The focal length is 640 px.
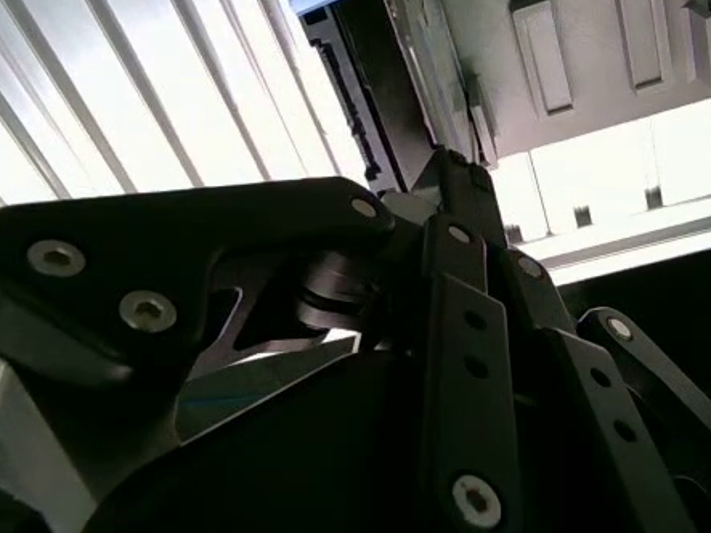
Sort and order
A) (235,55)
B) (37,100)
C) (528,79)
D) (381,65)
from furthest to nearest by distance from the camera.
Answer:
(37,100) > (235,55) > (528,79) > (381,65)

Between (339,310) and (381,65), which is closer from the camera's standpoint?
(339,310)

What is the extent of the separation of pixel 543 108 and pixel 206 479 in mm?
272

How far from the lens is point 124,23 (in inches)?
12.43

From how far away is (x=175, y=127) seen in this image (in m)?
0.346

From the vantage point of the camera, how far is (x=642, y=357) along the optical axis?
107 millimetres

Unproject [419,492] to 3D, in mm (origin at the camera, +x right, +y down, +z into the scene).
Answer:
(7, 23, 65)

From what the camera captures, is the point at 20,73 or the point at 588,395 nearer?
the point at 588,395

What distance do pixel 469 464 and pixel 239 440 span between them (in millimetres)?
25

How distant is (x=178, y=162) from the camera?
1.174 feet

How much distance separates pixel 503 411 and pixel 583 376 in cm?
1.8

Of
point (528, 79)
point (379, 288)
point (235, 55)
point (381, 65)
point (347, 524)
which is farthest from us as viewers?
point (235, 55)

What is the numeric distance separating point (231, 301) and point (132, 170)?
0.950 ft

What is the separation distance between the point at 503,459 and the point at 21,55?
0.345 meters

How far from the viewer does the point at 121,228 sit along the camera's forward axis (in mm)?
86

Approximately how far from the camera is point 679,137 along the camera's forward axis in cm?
31.6

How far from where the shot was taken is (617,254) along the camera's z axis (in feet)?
1.184

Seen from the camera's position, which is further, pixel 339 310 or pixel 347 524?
pixel 339 310

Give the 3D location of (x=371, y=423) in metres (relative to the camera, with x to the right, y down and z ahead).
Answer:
(0.002, 0.019, 0.080)

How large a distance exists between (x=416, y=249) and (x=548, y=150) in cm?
23.9

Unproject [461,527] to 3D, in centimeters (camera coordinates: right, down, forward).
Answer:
(1.0, 2.5, 6.2)

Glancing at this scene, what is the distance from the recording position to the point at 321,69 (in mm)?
318

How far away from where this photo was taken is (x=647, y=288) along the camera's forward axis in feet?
4.293
